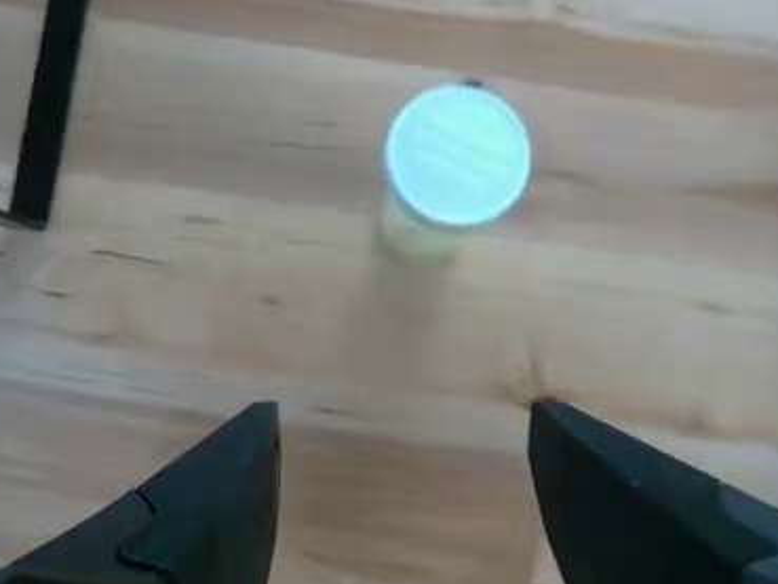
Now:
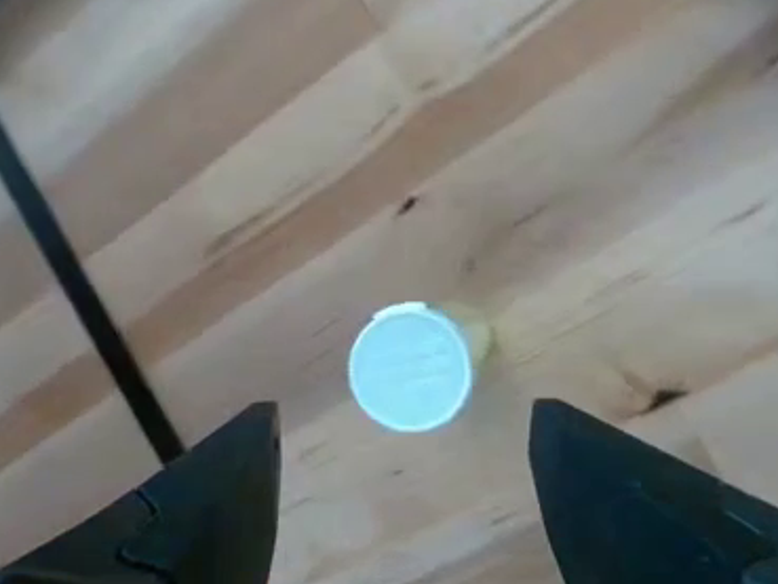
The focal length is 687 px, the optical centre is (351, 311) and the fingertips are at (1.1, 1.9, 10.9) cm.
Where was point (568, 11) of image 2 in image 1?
[706, 52]
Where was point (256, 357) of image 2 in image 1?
[223, 99]
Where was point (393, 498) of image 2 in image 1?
[246, 322]
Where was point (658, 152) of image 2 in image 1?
[692, 211]
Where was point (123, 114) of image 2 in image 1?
out of view
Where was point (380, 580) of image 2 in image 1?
[169, 390]
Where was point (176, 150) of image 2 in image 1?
out of view
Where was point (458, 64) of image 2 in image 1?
[602, 17]
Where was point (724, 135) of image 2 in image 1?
[743, 238]
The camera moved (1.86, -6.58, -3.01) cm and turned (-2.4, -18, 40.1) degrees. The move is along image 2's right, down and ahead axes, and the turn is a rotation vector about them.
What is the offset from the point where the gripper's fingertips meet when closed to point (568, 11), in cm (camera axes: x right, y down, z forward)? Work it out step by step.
Same point in image 1: (706, 52)
Lens distortion: small
Corrected for the turn = (706, 52) rotated by (2.4, 18, -40.1) degrees = (686, -319)
Parallax in y = -319 - 11 = -330 px
Pixels from centre = -319 - 311 = -630 px
Depth = (focal length * move down - pixels from centre * move ahead) / parallax = (687 * (-6.58) - (-630) * (-3.01)) / (-330) = (-4520.46 - 1896.3) / (-330) = -6416.76 / (-330) = 19.4 cm
Right of the camera = (x - centre x) * depth / focal length = (568 - 351) * 19.4 / 687 = 6.1 cm
Down from the camera = (y - centre y) * depth / focal length = (11 - 311) * 19.4 / 687 = -8.5 cm
Offset = (right, down, depth) - fingertips = (6.1, -8.5, 19.4) - (1.1, 1.9, 10.9) = (5.0, -10.4, 8.5) cm
Would closing now pinch that exact spot? no
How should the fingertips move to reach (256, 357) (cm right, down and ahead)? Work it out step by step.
Same point in image 1: (223, 99)
Lens distortion: small
Corrected for the turn = (223, 99) rotated by (2.4, 18, -40.1) degrees = (310, 136)
Parallax in y = 136 - 357 = -221 px
Pixels from centre = 136 - 311 = -175 px
Depth = (focal length * move down - pixels from centre * move ahead) / parallax = (687 * (-6.58) - (-175) * (-3.01)) / (-221) = (-4520.46 - 526.75) / (-221) = -5047.21 / (-221) = 22.8 cm
Right of the camera = (x - centre x) * depth / focal length = (256 - 351) * 22.8 / 687 = -3.2 cm
Down from the camera = (y - centre y) * depth / focal length = (357 - 311) * 22.8 / 687 = 1.5 cm
Offset = (right, down, depth) - fingertips = (-3.2, 1.5, 22.8) - (1.1, 1.9, 10.9) = (-4.3, -0.4, 11.9) cm
Would closing now pinch that exact spot? no
